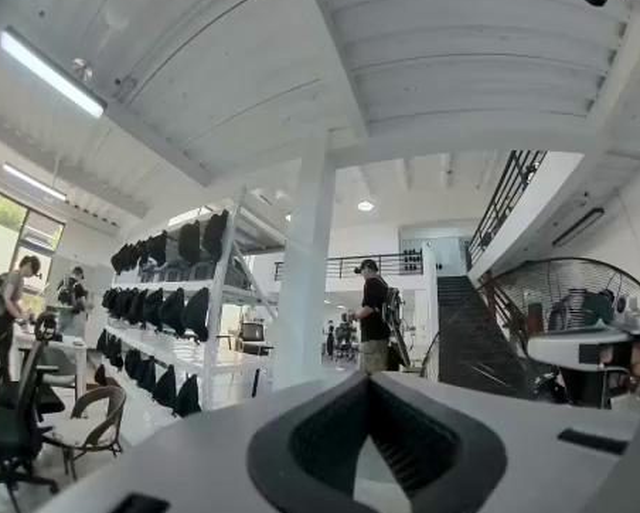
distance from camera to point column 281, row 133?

6.0 feet

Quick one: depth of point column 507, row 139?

3.7 feet

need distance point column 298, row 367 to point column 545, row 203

9.9 feet

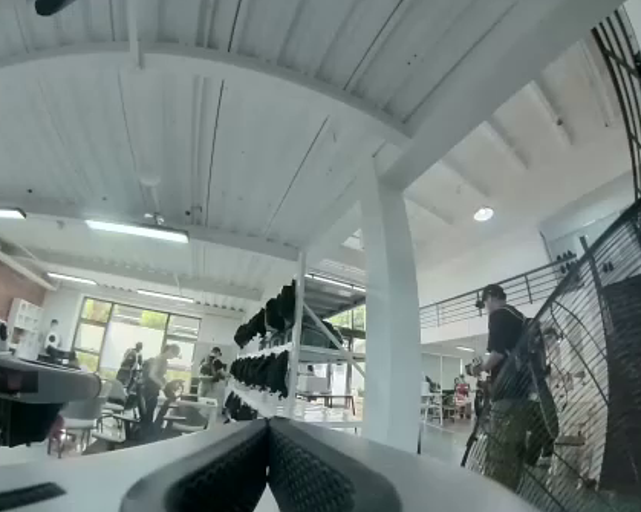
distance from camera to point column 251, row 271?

11.7 feet

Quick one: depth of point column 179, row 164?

5.7 feet

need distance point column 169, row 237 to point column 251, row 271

5.3 feet

